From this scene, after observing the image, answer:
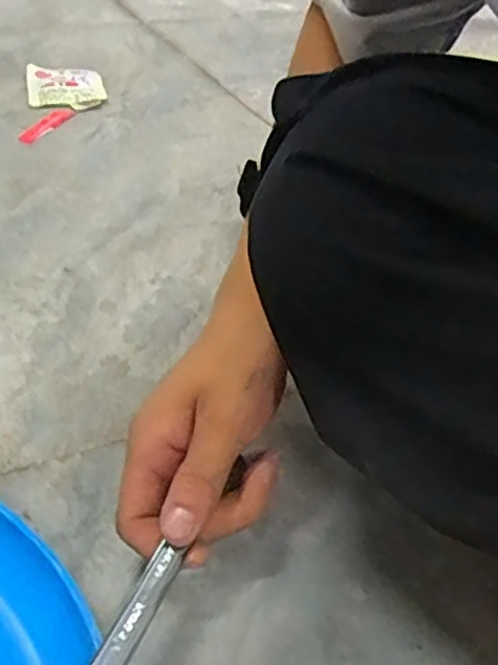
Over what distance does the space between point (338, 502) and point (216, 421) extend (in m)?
0.099

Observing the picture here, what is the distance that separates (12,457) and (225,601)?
0.437ft

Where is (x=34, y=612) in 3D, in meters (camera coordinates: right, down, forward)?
(-0.090, 0.116, 0.286)

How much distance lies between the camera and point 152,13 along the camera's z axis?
103.6cm

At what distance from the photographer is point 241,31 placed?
3.241 feet

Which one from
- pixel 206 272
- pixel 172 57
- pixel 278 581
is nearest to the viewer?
pixel 278 581

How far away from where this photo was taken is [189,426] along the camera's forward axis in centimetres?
29.4

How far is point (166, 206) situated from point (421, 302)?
1.194ft

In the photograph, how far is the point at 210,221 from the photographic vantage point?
1.807 ft

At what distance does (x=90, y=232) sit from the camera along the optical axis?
52.8cm

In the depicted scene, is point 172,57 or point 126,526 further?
point 172,57

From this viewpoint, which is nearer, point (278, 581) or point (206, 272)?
point (278, 581)

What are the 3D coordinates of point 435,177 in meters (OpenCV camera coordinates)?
(0.064, -0.054, 0.230)

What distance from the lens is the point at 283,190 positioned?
0.809ft

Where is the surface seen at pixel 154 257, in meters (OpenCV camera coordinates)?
(-0.073, -0.058, 0.505)

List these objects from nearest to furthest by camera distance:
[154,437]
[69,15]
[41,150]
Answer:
[154,437] < [41,150] < [69,15]

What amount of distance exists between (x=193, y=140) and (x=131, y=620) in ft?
1.688

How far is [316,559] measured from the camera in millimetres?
330

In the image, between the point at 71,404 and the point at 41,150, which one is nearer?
the point at 71,404

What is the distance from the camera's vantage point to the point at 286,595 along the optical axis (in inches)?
12.42

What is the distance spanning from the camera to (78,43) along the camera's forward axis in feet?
2.889
